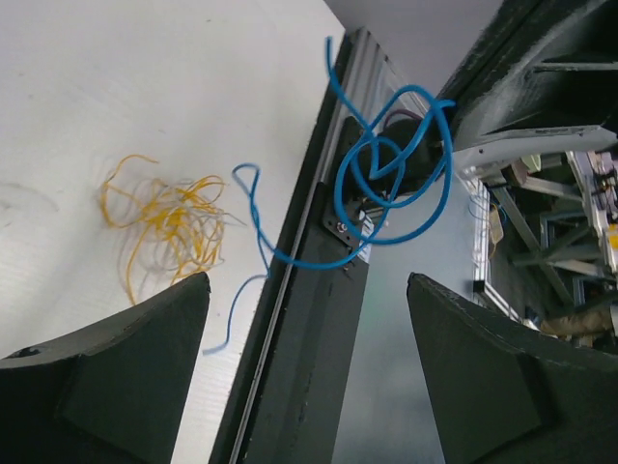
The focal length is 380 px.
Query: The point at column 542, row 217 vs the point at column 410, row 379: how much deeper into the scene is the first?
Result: Measured from the camera, the point at column 542, row 217 sits behind the point at column 410, row 379 by 3185 mm.
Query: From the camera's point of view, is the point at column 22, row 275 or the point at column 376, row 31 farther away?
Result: Between the point at column 376, row 31 and the point at column 22, row 275, the greater distance from the camera belongs to the point at column 376, row 31.
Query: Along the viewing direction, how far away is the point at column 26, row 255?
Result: The point at column 26, row 255 appears at a camera distance of 264 mm.
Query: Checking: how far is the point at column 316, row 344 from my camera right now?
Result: The estimated depth of the point at column 316, row 344 from the camera is 456 mm.
